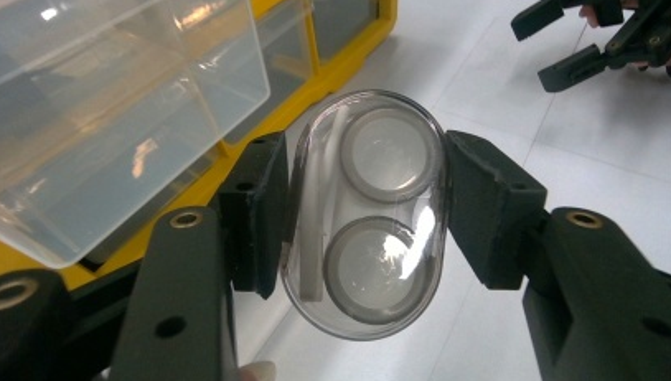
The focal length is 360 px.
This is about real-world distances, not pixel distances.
<question>Give me the direct distance from the point at (208, 132) to the point at (393, 30). No need to be exact. Reply in plain English.</question>
<answer>The point at (393, 30) lies at a distance from the point at (208, 132) of about 336mm.</answer>
<question>depth from camera for the point at (572, 117)
No need to be exact. Reply in plain English.</question>
<answer>The picture puts the point at (572, 117) at a depth of 313mm.</answer>
<question>Tell me how far into the scene the point at (450, 121) sits, measured from the camera. No need to be exact. Reply in plain English.</question>
<answer>The point at (450, 121) lies at roughly 323mm from the camera.</answer>
